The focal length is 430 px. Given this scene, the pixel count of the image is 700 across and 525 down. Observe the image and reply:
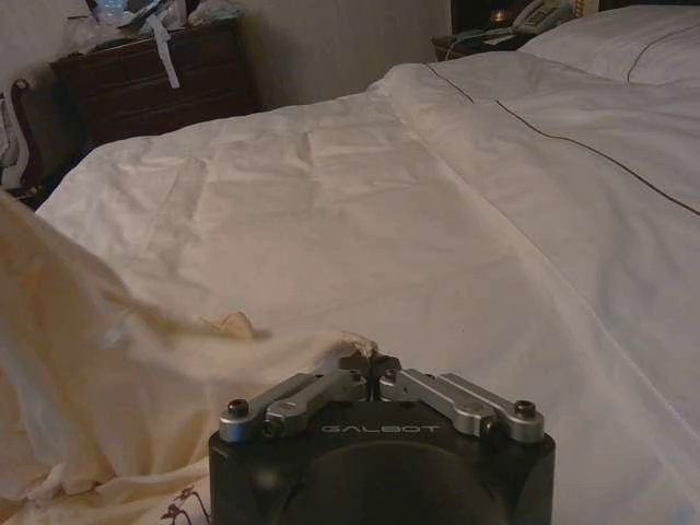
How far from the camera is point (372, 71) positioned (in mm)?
3439

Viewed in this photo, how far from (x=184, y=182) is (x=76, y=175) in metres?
0.480

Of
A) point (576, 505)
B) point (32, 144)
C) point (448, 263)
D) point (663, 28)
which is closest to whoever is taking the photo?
point (576, 505)

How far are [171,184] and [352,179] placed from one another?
1.690 feet

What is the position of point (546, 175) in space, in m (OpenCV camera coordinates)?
(0.314, -0.139, 0.658)

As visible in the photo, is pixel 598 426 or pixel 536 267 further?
pixel 536 267

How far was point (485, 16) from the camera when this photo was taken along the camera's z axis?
3.080 metres

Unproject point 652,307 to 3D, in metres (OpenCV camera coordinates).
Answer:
(0.317, 0.044, 0.434)

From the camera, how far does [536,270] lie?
21.00 inches

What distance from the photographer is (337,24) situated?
3.222 metres

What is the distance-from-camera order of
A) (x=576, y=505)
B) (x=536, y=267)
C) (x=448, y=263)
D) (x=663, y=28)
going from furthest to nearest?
(x=663, y=28) → (x=448, y=263) → (x=536, y=267) → (x=576, y=505)

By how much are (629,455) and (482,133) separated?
659mm

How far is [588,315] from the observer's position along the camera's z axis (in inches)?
17.72

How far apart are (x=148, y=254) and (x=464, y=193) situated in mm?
592

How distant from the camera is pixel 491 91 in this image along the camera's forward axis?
3.664 ft

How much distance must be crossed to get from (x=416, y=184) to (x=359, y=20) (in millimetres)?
2943

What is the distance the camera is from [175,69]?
9.027 feet

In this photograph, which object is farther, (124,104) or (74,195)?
(124,104)

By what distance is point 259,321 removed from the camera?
23.68 inches

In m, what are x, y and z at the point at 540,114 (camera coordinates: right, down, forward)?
(0.398, -0.304, 0.855)

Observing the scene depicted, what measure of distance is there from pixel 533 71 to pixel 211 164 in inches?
36.92

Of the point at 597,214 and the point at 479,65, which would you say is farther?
the point at 479,65

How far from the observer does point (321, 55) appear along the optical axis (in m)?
3.315
